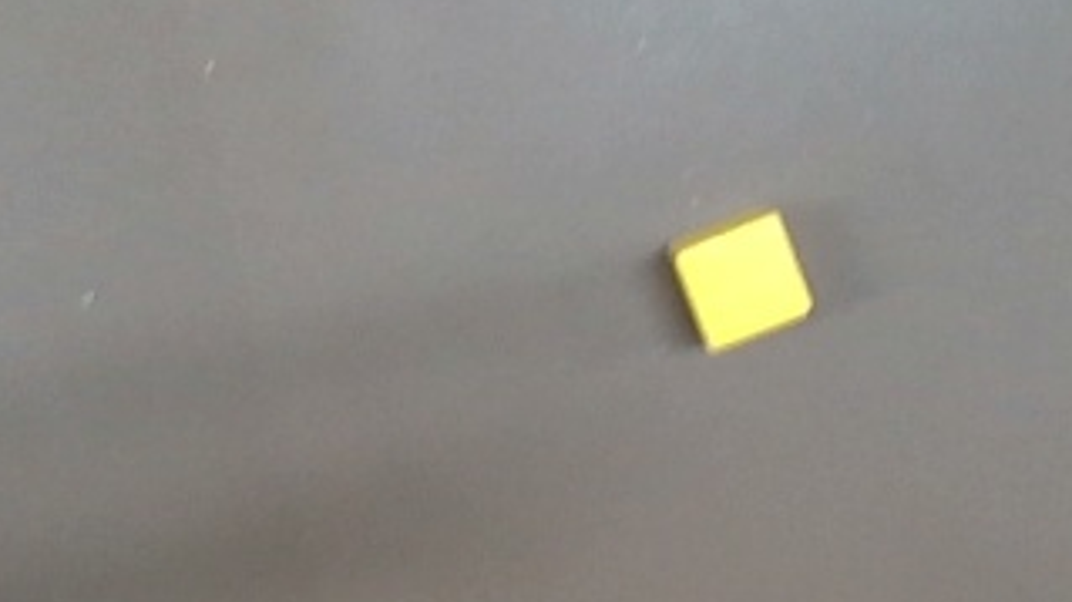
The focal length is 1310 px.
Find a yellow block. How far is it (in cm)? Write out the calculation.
Position in the image: (744, 280)
Edges: (686, 301), (796, 260)
Size in the image = √((796 - 686)² + (301 - 260)²) = 117 px
True size ≈ 5.8 cm
Depth = focal length · true size / size in the image = 1310 · 5.8 / 117 = 64.9 cm
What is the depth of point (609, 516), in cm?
68.8
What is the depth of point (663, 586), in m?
0.693
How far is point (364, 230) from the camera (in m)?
0.671
